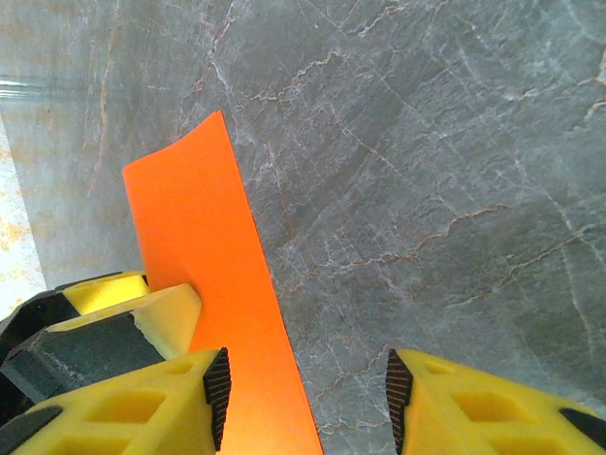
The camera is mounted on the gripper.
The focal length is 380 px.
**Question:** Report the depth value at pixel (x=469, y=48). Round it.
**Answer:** 4 inches

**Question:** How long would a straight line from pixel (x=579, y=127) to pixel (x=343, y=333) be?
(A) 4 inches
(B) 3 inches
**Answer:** (A) 4 inches

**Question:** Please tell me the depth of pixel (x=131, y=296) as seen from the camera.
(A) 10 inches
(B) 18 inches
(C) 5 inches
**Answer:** (A) 10 inches

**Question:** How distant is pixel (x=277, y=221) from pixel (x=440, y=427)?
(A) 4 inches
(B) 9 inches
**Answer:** (A) 4 inches

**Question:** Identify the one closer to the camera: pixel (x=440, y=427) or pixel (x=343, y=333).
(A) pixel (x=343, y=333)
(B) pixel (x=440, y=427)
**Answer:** (B) pixel (x=440, y=427)

